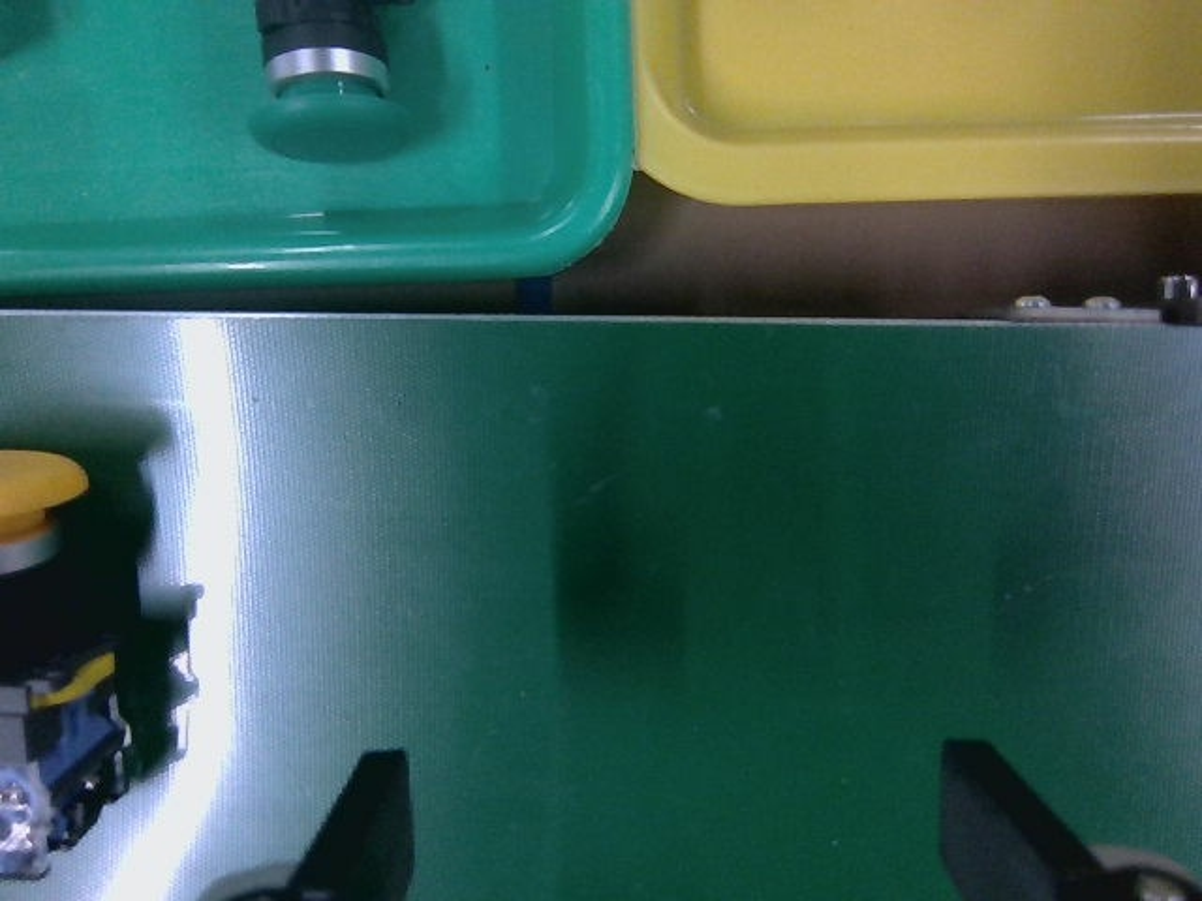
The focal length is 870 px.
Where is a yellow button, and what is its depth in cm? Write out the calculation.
Position in the image: (40, 479)
Opposite edges: (44, 453), (44, 528)
Size in the image = 528 - 453 = 75 px
Physical size ~ 1.6 cm
Depth = focal length * physical size / size in the image = 870 * 1.6 / 75 = 18.6 cm
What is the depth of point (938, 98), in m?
0.23
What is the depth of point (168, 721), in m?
0.19
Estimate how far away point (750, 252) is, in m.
0.24
